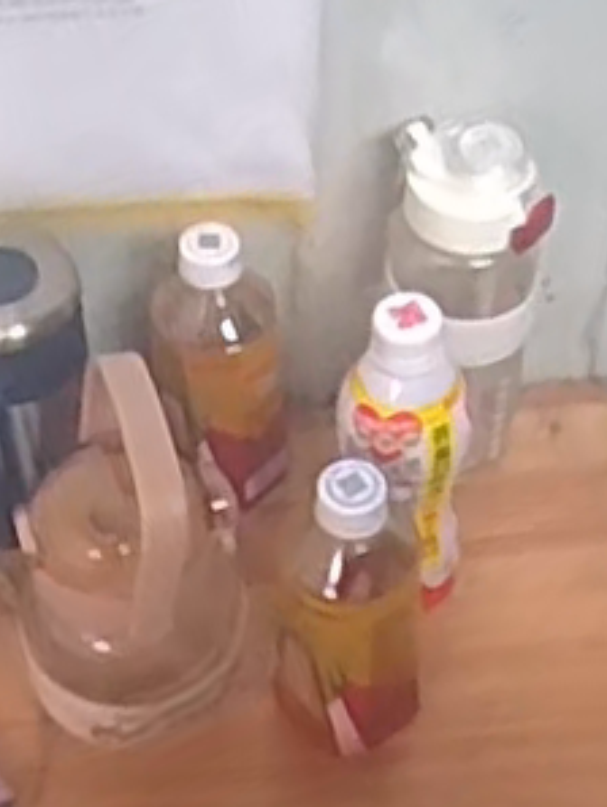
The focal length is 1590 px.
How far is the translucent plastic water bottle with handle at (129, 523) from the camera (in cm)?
74.6
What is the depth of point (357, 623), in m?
0.733
